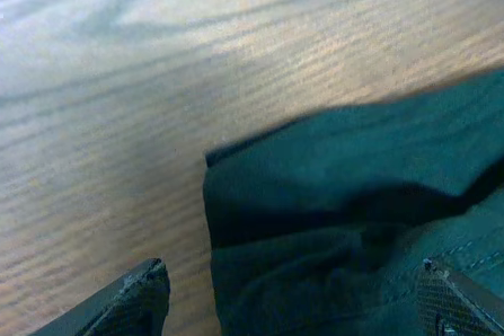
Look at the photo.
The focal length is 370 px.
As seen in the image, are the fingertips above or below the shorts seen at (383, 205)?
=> below
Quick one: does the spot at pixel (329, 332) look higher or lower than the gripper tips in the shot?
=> lower
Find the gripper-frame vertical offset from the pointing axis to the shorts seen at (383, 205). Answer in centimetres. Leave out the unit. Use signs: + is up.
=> -2.6
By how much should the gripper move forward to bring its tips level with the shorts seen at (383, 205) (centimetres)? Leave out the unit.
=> 7.1
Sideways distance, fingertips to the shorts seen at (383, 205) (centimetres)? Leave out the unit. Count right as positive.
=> 4.2
